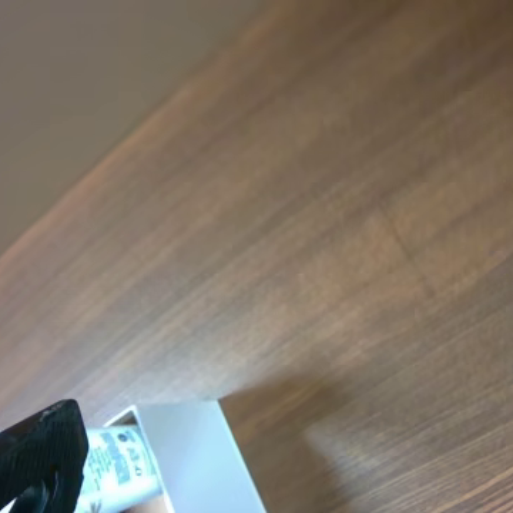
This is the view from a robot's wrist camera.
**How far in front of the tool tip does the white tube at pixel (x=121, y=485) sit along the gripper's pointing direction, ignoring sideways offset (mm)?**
133 mm

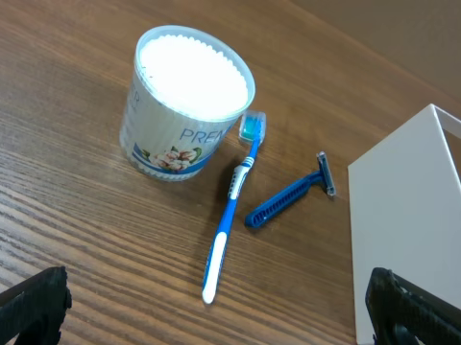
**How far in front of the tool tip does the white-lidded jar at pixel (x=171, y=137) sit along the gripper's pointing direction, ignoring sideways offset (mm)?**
117 mm

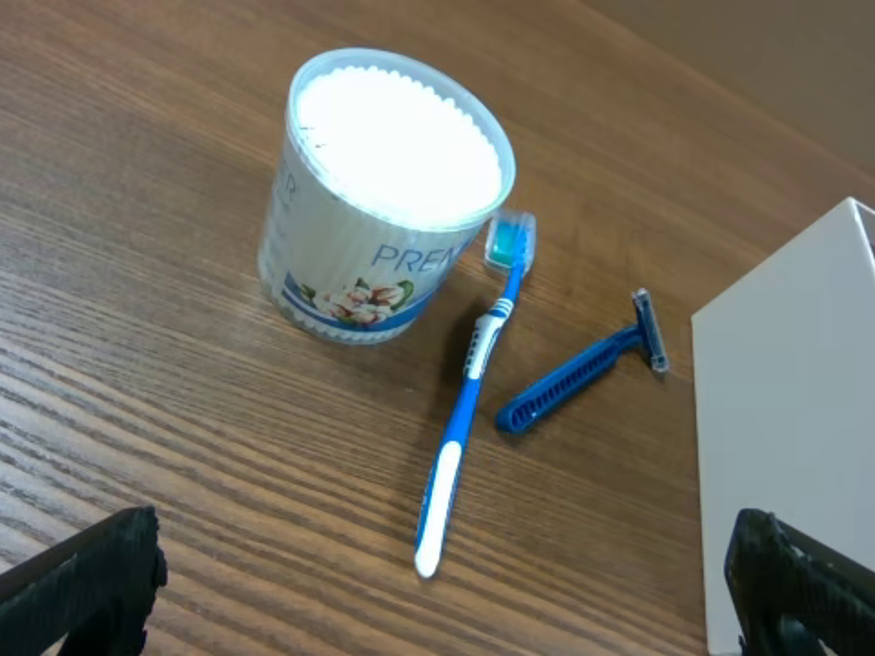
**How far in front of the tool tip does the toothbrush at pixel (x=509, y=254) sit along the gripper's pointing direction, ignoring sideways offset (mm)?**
214 mm

